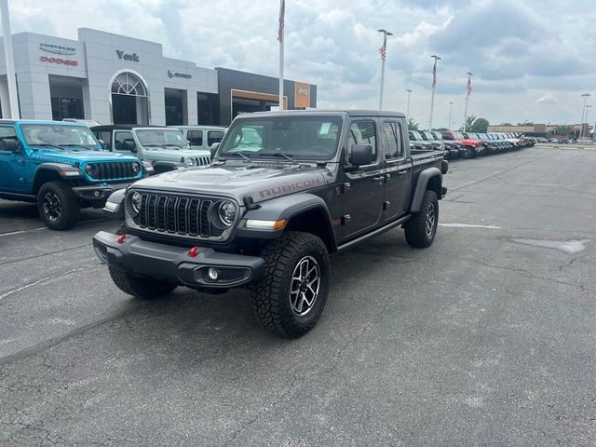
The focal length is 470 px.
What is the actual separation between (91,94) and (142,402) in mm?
27843

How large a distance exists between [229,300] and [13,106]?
1438 cm

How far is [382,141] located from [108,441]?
4240 mm

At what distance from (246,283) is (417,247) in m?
4.14

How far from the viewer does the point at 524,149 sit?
159 ft

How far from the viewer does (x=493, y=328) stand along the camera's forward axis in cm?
425

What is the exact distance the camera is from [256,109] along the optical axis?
4725cm

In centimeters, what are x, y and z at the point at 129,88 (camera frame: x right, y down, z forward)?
(-1062, -856, 2978)

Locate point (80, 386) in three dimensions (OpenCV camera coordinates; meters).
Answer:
(-1.50, 1.13, 3.25)

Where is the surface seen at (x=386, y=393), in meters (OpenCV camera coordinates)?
(0.60, 1.15, 3.20)

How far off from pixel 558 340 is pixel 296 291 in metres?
2.27

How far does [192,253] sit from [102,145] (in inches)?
291

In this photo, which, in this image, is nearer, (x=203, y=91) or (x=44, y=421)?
(x=44, y=421)

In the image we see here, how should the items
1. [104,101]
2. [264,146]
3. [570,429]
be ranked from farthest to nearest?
[104,101], [264,146], [570,429]

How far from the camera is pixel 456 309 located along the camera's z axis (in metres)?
4.68

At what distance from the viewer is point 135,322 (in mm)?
4289

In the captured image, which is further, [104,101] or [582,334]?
[104,101]

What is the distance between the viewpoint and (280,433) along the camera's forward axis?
2.78 metres

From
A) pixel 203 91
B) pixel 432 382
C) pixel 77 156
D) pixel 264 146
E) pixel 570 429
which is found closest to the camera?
pixel 570 429

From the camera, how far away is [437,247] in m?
7.16

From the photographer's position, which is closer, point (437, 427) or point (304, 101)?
point (437, 427)

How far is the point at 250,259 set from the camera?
3.48 m

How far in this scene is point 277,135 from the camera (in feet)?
16.7
